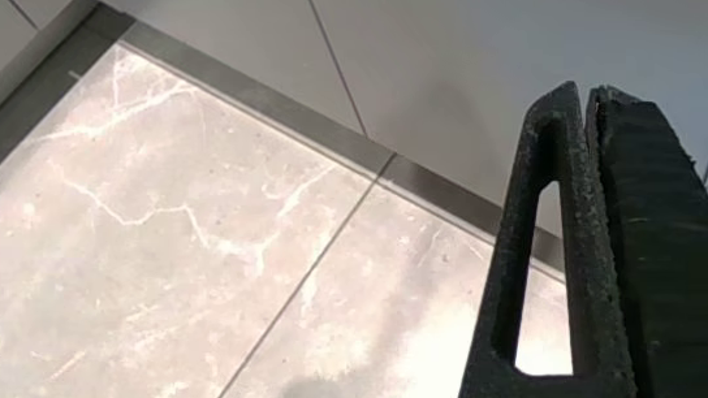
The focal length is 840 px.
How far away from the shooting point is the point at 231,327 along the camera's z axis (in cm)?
91.2

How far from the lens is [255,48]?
0.822 m

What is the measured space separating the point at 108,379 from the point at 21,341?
0.104 meters

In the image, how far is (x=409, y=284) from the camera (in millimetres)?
897

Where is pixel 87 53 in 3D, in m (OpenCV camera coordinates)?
(-0.308, -0.175, 1.070)

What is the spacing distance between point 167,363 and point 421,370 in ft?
0.841

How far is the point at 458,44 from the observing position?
581mm

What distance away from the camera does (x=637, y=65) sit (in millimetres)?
479

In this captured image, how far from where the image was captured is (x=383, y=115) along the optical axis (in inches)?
30.56

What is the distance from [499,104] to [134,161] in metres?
0.518

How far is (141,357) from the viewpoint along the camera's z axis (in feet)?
2.997

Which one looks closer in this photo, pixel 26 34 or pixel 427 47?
pixel 427 47

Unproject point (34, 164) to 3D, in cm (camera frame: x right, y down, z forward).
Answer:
(-34.8, -4.1, 102.5)

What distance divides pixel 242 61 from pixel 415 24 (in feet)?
1.040

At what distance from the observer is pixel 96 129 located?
3.379ft

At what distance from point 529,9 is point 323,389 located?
49.9cm

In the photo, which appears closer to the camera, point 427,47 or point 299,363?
point 427,47

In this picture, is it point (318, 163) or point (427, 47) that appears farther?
point (318, 163)

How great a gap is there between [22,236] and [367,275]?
0.378 meters

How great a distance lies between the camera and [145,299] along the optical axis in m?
0.939

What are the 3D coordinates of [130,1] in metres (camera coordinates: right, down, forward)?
(-0.223, -0.205, 0.913)
